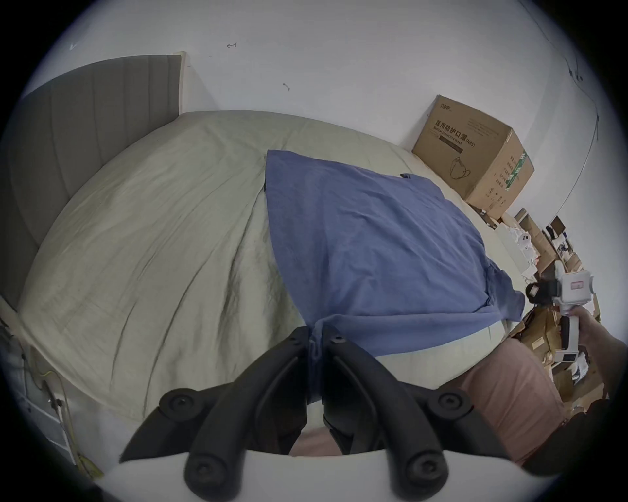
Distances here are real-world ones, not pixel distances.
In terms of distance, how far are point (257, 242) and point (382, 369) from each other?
205 mm

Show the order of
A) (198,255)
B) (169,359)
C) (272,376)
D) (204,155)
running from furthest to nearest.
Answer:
(204,155) → (198,255) → (169,359) → (272,376)

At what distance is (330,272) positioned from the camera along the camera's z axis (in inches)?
8.47

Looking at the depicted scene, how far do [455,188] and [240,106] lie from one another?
1.247 m

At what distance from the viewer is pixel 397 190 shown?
415 millimetres

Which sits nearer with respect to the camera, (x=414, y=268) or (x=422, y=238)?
(x=414, y=268)

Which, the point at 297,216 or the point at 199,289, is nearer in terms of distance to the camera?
the point at 199,289

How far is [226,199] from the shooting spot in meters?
0.267

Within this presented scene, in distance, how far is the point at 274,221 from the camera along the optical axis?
258 millimetres

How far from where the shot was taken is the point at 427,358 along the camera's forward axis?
0.177 meters

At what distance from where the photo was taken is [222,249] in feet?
0.689

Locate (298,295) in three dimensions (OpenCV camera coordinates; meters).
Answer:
(-0.016, 0.045, 0.188)

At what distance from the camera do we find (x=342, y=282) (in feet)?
0.685

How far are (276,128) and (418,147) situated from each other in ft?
3.284

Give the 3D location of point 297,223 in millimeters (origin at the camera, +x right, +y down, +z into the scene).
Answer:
(-24, -41, 262)

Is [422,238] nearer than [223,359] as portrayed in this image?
No

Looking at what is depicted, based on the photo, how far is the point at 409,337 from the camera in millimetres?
181

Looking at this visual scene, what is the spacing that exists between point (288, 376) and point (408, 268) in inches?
9.38

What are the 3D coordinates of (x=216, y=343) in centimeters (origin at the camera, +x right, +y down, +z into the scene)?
(-9.0, 8.4, 14.3)

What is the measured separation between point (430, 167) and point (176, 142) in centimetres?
127.9

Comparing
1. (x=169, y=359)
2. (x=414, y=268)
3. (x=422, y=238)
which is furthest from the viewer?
(x=422, y=238)

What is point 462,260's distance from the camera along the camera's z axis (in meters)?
0.303

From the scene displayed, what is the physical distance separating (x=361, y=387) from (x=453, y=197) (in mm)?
911
